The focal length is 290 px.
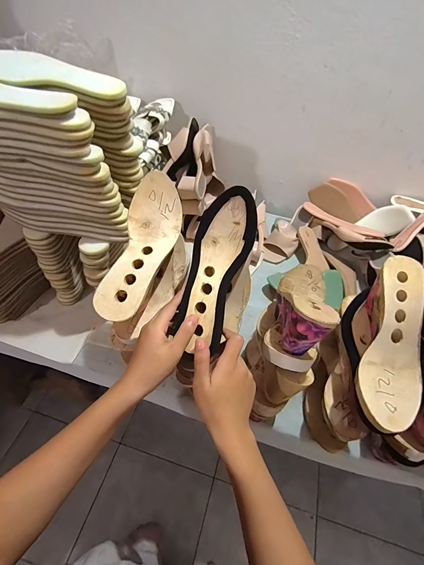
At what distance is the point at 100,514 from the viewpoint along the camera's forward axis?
3.334 ft

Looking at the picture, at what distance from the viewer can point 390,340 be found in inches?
16.69

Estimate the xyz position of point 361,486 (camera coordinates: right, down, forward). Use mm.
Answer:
(599, 818, 1162)

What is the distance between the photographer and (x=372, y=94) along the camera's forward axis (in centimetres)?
69.1

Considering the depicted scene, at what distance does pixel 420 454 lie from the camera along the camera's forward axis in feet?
1.455

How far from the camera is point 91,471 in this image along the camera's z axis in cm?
108.3

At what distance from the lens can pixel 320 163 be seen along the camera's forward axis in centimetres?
82.5

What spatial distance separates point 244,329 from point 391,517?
1.001m

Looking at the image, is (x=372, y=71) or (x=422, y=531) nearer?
(x=372, y=71)

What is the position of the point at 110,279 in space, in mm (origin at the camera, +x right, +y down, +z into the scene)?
(-132, -4, 376)

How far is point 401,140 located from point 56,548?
1.589 m

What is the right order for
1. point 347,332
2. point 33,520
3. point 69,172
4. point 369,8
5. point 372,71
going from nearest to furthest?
point 33,520
point 69,172
point 347,332
point 369,8
point 372,71

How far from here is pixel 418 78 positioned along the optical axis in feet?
2.137

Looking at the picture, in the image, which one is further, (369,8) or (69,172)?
(369,8)

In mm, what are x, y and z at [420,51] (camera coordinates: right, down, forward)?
(444, -492, 619)

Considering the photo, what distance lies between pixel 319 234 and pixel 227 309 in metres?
0.553

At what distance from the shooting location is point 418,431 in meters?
0.457

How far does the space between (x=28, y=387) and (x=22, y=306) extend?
753 mm

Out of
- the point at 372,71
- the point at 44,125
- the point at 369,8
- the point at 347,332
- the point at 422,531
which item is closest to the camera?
the point at 44,125

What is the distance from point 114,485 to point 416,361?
3.686 ft

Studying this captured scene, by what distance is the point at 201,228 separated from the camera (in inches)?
16.70

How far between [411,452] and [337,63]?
31.31 inches

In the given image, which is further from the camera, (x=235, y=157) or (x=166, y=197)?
(x=235, y=157)
